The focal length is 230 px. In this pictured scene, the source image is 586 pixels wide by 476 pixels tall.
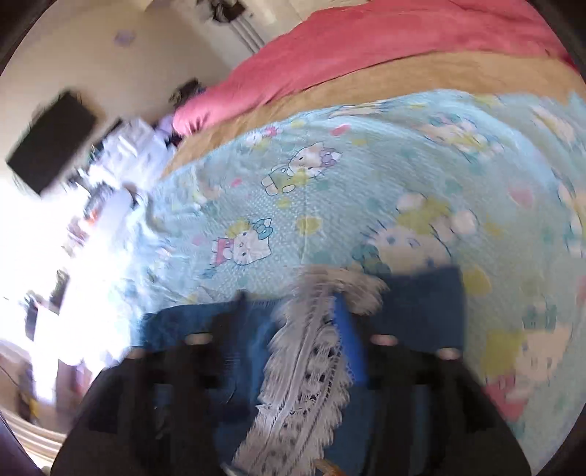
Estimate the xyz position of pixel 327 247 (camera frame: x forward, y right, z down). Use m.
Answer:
(0.249, 0.041, 0.008)

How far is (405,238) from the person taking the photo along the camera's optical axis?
0.20 m

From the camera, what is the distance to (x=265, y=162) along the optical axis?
0.40 m

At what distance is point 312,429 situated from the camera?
0.14 m

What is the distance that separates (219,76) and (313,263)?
3.20 metres

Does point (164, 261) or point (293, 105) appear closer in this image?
point (164, 261)

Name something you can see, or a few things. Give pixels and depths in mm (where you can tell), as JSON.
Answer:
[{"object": "tan strip", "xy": [385, 88], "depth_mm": 344}, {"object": "rumpled pink blanket", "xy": [366, 40]}]

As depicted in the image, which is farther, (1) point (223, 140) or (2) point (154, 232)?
(1) point (223, 140)

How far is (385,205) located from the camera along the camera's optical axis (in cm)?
23.3

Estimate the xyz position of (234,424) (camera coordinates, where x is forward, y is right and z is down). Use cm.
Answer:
(17.1, -5.9, 19.1)

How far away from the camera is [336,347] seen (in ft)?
0.56

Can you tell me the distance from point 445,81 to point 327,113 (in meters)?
0.26

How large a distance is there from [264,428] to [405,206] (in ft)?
0.90

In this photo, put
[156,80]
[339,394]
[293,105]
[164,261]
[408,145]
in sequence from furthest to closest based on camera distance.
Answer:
[156,80] → [293,105] → [164,261] → [408,145] → [339,394]

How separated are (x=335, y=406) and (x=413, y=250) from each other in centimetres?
15.8

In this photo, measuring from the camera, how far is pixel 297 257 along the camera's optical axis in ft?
0.87

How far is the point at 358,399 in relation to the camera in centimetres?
14.1

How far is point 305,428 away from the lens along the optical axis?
5.75 inches
